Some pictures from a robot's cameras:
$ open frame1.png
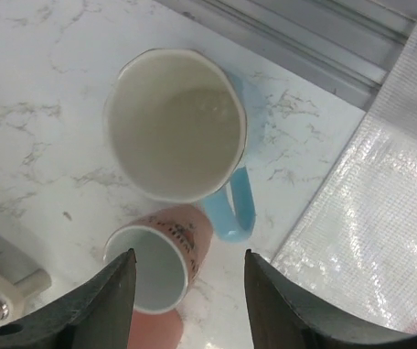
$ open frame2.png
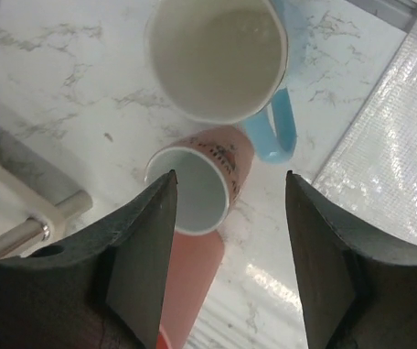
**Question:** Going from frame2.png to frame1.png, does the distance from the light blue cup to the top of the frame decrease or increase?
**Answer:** increase

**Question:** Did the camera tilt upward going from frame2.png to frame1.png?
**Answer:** yes

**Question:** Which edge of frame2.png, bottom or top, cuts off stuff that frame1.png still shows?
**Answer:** top

